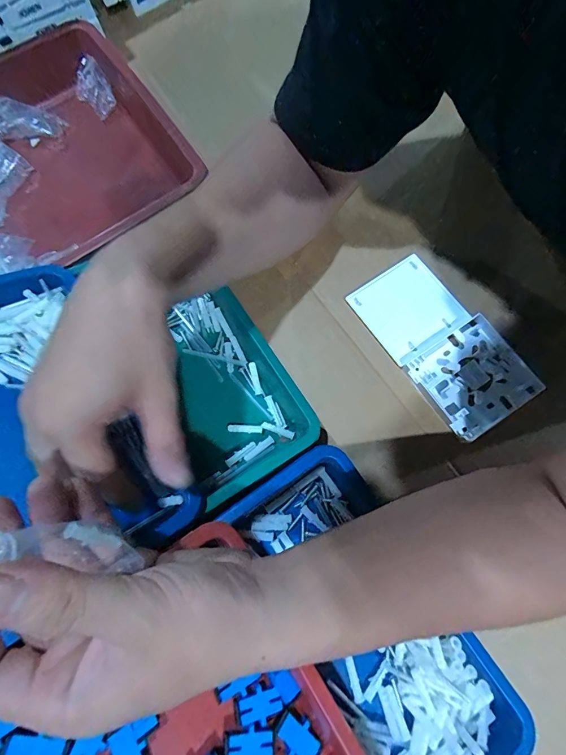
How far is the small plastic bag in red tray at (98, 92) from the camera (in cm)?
41.9
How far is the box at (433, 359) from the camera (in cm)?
34.3
